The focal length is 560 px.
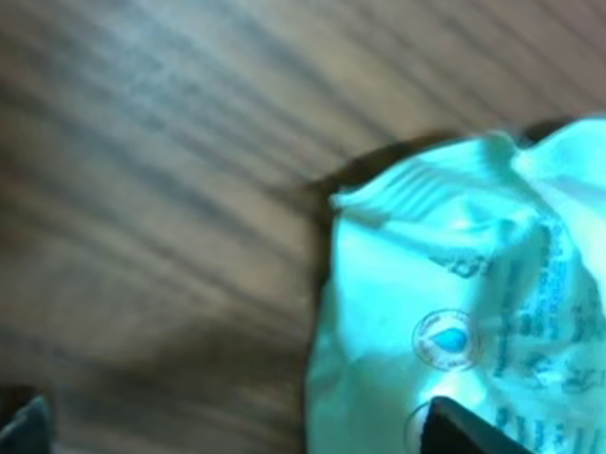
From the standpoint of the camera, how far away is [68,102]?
0.085 metres

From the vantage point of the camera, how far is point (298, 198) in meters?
0.110

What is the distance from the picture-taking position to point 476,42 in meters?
0.123

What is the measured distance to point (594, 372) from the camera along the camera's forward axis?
0.112 m

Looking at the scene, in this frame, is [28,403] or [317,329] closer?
[28,403]

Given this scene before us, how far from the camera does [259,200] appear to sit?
0.106 meters

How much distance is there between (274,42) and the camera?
10.1cm

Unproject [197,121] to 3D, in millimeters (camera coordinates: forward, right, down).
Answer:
(97, -19, -19)

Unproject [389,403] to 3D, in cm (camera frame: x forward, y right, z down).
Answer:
(11.1, 1.6, 3.4)

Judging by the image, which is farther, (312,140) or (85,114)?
(312,140)

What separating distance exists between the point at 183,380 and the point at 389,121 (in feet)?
0.218

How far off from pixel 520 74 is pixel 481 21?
0.017m

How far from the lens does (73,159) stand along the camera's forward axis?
8.8 cm

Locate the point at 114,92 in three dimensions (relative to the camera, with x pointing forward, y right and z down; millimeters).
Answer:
(88, -31, -22)

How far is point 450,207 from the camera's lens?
110 mm

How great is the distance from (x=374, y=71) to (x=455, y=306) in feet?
0.161

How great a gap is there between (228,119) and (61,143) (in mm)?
29

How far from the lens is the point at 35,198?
0.282ft

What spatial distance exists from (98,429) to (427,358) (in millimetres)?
64

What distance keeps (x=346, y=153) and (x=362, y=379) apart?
45mm
